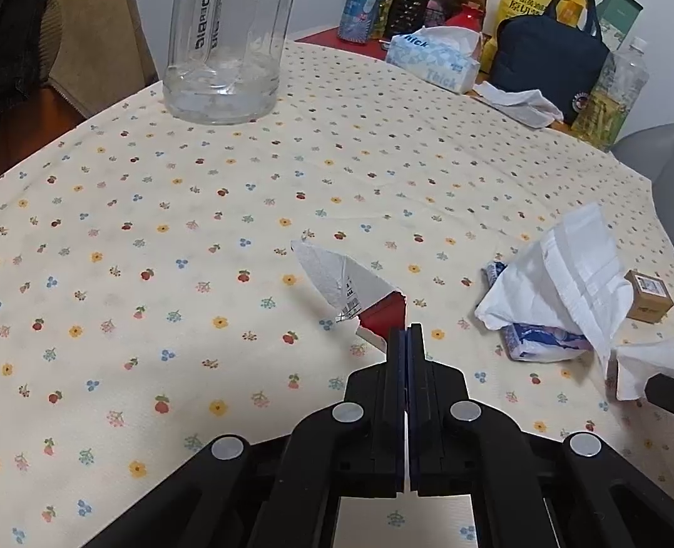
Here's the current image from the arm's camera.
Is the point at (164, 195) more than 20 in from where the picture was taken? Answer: No.
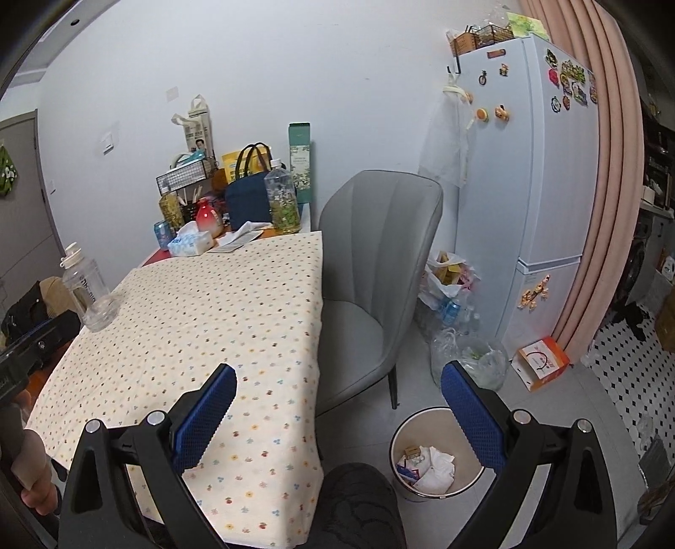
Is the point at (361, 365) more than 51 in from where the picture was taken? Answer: No.
